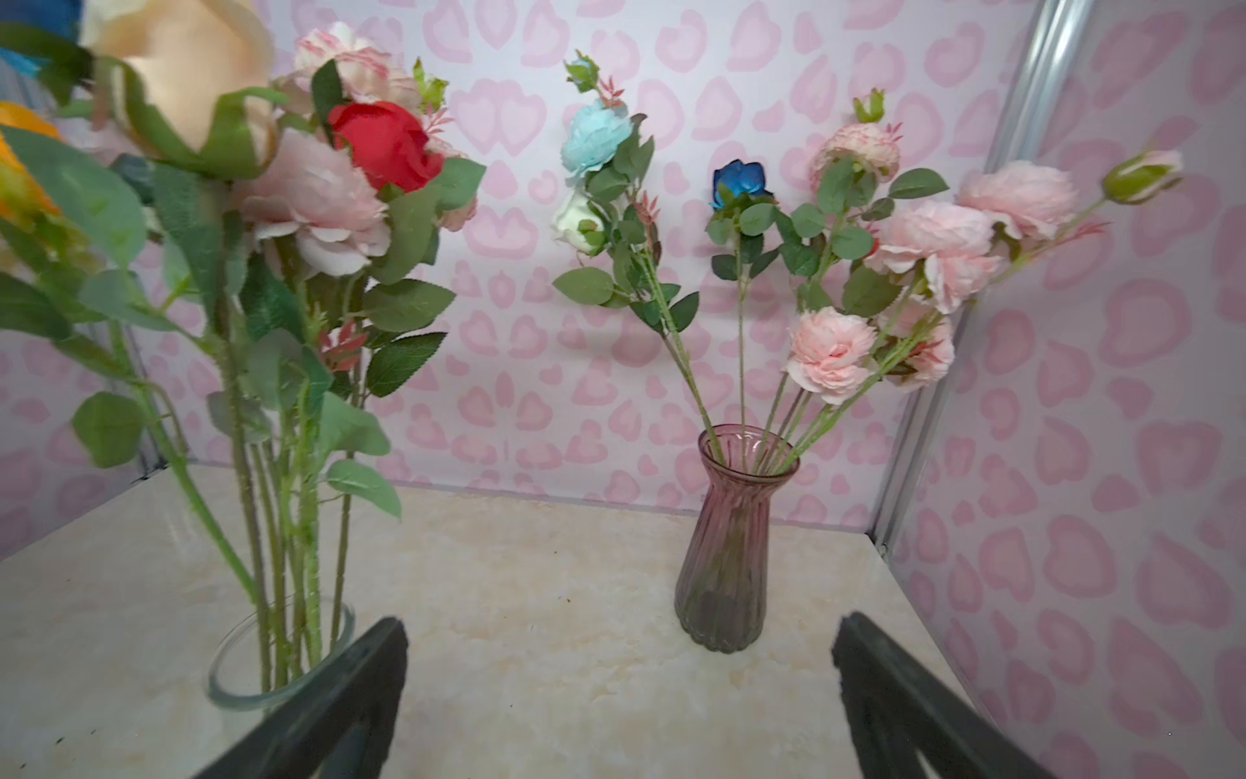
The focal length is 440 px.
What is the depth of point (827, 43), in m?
0.488
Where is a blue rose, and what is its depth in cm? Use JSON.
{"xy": [599, 131], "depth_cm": 36.9}
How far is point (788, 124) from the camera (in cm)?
51.9
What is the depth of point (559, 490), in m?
0.716
